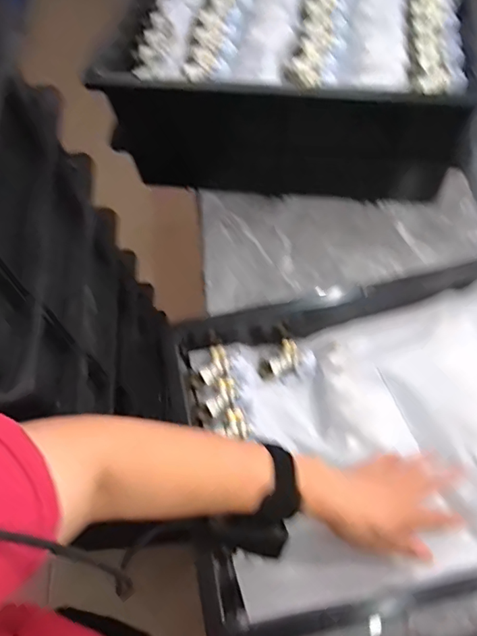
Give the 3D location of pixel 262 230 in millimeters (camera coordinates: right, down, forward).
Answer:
(33, -115, 713)

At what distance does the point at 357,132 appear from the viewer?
0.58 m

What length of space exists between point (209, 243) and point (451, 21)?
410 millimetres

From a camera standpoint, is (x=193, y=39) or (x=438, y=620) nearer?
(x=438, y=620)

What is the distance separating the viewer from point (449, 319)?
55.0 cm

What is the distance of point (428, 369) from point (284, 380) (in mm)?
154

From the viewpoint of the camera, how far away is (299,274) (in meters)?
0.67

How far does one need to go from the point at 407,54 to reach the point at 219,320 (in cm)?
39.2

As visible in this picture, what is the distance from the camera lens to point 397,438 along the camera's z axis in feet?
1.65

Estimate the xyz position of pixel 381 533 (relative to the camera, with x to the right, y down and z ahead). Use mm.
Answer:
(113, 172, 392)

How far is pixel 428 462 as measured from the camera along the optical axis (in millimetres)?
486

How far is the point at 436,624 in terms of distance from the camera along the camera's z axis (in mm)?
440

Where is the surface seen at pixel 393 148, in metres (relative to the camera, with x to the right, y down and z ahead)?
(0.172, -0.185, 0.587)

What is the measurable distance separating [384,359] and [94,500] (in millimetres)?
348

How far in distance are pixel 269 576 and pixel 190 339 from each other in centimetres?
24.9

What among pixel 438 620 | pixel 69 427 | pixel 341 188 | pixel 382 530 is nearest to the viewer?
pixel 69 427

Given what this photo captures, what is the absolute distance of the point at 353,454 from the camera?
19.87 inches

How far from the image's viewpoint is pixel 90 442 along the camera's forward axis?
32.3cm

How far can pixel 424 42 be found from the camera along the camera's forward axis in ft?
2.17

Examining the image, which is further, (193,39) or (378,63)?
(193,39)

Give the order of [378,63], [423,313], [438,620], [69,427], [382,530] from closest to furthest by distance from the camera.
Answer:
[69,427] → [382,530] → [438,620] → [423,313] → [378,63]

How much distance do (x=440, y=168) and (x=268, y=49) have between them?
0.807ft

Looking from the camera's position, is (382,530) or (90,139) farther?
(90,139)
